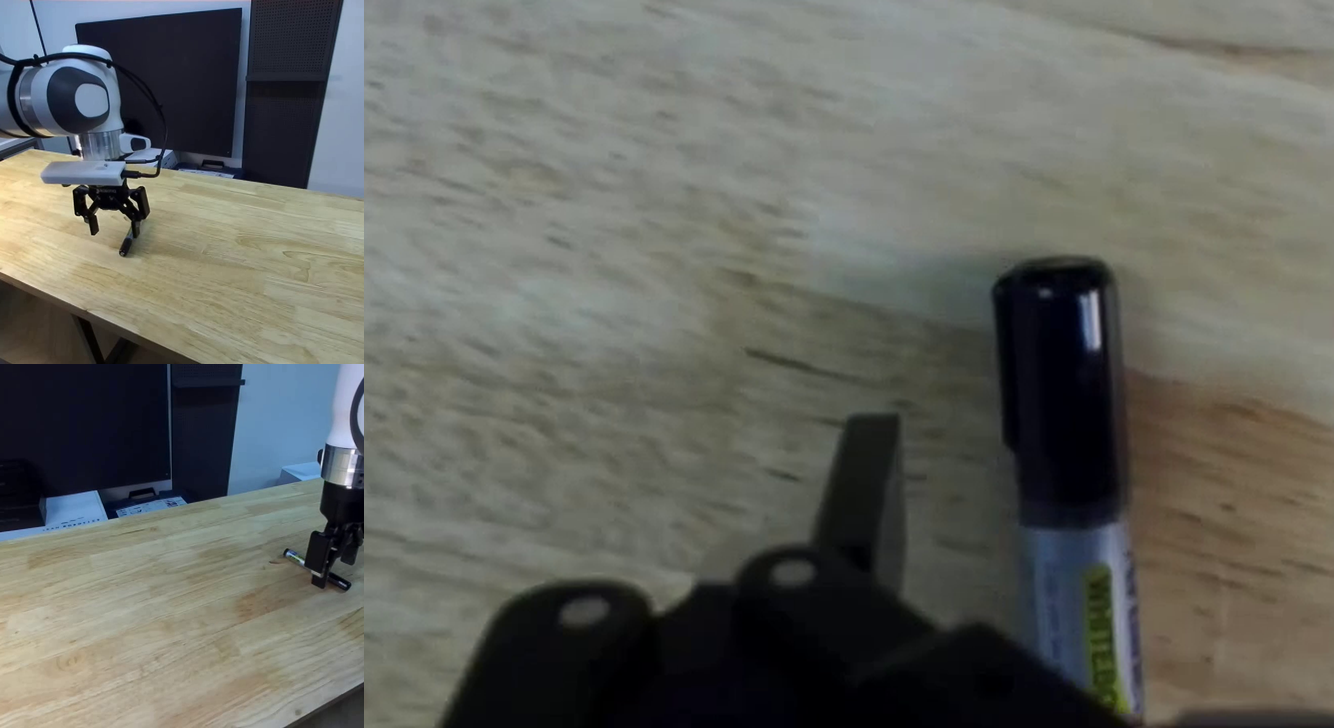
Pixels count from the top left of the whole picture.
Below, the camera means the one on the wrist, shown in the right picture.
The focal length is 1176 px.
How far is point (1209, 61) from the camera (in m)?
0.182
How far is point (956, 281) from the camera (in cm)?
18.8
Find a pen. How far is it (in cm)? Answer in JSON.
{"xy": [1070, 397], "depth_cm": 17.6}
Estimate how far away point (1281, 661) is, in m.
0.199
